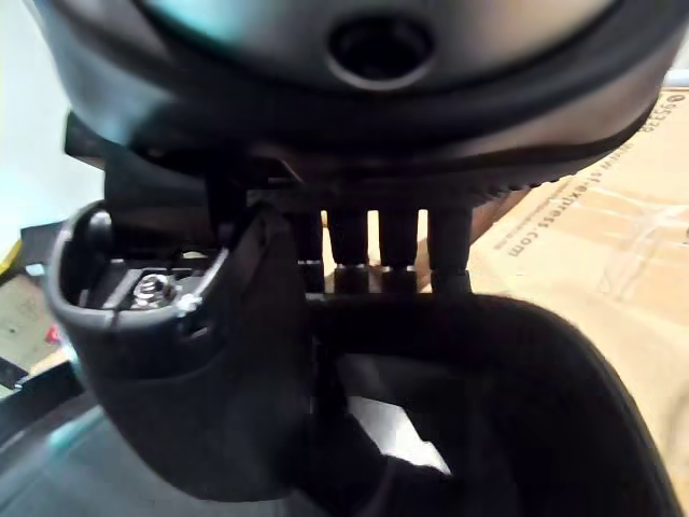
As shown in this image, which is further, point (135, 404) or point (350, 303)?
point (350, 303)

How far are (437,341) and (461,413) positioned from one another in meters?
0.023

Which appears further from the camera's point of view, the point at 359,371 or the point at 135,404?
the point at 359,371

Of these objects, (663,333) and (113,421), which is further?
(663,333)

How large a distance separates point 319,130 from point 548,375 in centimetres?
8.3

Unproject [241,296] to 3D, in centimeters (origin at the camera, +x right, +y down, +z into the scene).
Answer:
(-2.1, 0.6, 6.0)

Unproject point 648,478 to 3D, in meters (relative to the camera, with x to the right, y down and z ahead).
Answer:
(0.058, 0.042, 0.062)

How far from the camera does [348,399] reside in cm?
10.3

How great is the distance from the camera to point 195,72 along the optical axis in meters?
0.047

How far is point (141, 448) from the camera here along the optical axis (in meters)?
0.061

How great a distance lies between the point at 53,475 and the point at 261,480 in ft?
0.443

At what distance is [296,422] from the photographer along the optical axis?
0.264 ft

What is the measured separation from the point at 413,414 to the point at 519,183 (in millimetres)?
73

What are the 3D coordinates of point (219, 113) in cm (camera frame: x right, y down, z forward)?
(-2.1, -2.4, 5.1)

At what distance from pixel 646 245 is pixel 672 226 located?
15mm

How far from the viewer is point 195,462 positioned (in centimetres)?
6.4

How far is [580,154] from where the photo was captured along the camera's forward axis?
6.0 centimetres

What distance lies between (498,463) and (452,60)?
0.100 meters

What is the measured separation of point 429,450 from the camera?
97 mm

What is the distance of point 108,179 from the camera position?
58mm

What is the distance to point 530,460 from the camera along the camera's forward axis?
0.088m
